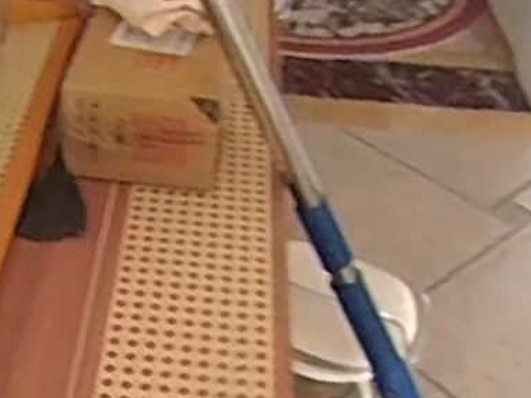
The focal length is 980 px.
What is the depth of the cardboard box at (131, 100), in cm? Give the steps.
Endpoints: (105, 11), (105, 181)
True size ≈ 14.8 cm
Size in pixels = 181 - 11 = 170 px
Depth = focal length × true size / size in pixels = 980 × 14.8 / 170 = 85.3 cm
